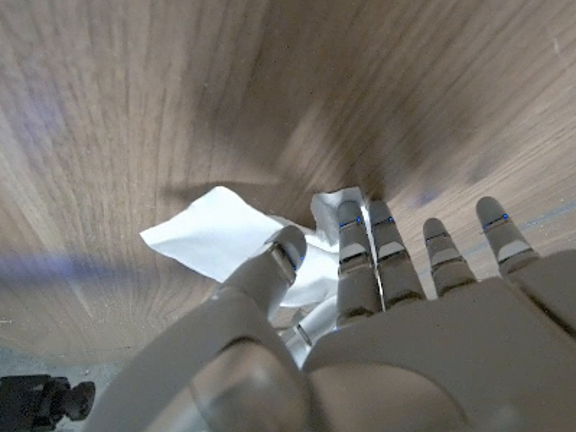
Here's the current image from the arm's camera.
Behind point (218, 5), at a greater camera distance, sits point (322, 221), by 9.7 cm.
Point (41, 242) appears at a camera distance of 21.6 cm.
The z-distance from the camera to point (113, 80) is 11.3 cm.
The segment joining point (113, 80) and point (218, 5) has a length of 4.3 cm.
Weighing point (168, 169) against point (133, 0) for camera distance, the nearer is point (133, 0).
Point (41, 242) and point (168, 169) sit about 10.9 cm from each other.
